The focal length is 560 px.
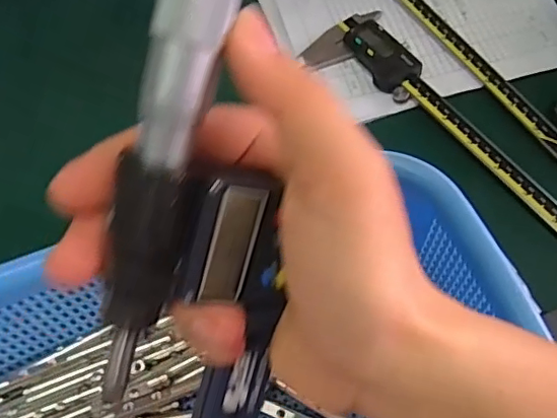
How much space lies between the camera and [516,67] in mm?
388

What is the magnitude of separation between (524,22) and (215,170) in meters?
0.337

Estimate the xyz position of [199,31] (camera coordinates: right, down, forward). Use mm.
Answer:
(-19, -44, 149)

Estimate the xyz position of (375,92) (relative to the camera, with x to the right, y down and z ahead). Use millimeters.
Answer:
(70, -82, 396)

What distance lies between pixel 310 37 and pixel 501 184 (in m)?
0.181

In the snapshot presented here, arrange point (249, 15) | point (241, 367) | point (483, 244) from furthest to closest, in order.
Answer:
1. point (483, 244)
2. point (241, 367)
3. point (249, 15)

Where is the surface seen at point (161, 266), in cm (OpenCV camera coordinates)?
(-3.1, 1.6, 16.8)

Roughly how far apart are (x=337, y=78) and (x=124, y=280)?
10.94 inches

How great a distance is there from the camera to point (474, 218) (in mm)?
261

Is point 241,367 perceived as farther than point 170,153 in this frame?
Yes

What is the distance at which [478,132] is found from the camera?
365 millimetres

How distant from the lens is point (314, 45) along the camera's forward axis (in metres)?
0.421

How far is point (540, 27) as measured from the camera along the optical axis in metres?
0.403

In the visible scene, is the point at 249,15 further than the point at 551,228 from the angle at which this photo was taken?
No

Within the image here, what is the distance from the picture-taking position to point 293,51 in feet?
1.380

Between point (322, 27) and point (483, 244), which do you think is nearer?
point (483, 244)

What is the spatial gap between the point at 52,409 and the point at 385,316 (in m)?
0.218

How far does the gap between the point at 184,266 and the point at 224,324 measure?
0.066 feet

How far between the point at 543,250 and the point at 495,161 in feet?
0.215

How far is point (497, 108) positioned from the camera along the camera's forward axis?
375mm

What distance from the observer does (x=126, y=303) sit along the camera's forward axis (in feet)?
0.564

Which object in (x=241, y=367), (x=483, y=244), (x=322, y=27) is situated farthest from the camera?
(x=322, y=27)

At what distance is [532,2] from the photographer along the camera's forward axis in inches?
16.40
